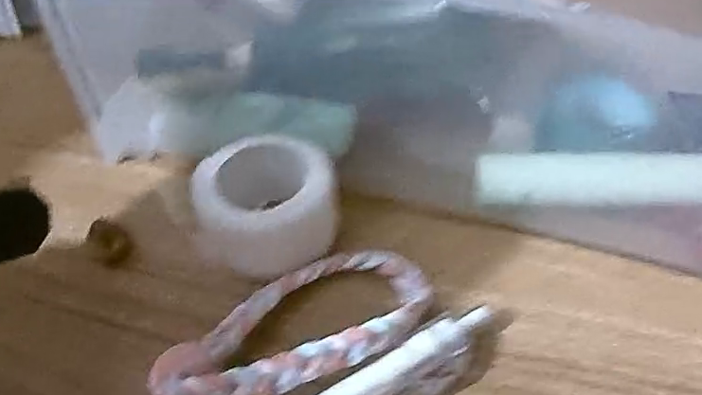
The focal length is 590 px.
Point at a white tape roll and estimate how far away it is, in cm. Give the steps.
Pixel: (244, 226)
Opposite edges: (196, 219), (337, 195)
Span in the image = sqrt((337 - 196)^2 + (219 - 195)^2) = 143 px
Real span ≈ 3.8 cm
Distance = focal length * real span / span in the image = 590 * 3.8 / 143 = 15.7 cm
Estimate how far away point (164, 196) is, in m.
0.191
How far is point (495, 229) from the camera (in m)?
0.171
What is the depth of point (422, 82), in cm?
13.8
